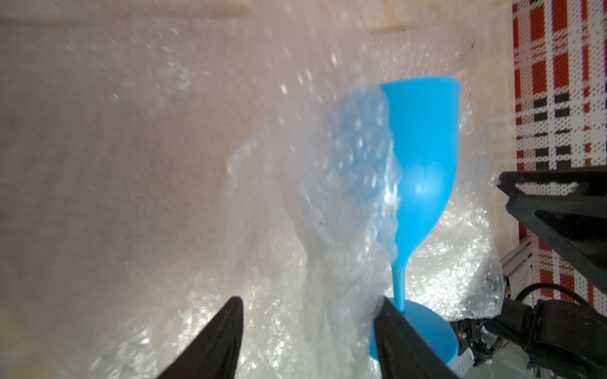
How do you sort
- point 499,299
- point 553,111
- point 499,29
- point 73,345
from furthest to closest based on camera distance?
point 553,111 > point 499,29 > point 499,299 > point 73,345

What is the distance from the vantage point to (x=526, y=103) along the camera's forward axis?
52.9cm

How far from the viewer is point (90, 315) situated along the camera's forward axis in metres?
0.126

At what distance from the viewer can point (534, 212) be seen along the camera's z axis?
165mm

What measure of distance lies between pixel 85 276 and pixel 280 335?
0.140 m

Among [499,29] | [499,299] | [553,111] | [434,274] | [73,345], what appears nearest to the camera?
[73,345]

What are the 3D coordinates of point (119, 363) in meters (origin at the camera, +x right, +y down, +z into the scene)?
(-0.116, 0.103, 0.132)

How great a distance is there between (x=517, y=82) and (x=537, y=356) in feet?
1.878

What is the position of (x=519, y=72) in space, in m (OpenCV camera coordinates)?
(0.534, -0.271, 0.533)

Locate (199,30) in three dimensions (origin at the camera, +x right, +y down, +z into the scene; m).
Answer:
(-0.076, -0.104, 0.150)

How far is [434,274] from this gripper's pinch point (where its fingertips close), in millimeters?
263

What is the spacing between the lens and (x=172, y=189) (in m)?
0.142

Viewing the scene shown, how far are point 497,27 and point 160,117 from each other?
2.071ft

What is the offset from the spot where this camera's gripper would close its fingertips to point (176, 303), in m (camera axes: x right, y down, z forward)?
(-0.089, 0.024, 0.050)

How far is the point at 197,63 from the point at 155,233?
11.1 centimetres

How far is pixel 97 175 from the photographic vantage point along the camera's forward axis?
4.88 inches

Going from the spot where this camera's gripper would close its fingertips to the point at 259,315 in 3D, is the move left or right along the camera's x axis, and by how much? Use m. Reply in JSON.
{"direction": "left", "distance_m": 0.038}

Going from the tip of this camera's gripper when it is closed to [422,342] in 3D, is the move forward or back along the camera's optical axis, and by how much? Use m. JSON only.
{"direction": "back", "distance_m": 0.027}

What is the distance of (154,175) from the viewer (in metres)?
0.137

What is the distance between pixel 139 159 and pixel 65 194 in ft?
0.125

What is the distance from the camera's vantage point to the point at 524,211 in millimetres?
169

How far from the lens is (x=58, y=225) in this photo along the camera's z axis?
0.385ft

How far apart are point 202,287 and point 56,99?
0.133 m

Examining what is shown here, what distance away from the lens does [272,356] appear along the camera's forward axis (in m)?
0.179

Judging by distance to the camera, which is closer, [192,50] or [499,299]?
[192,50]

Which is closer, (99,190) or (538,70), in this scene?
(99,190)

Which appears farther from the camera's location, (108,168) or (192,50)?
(192,50)
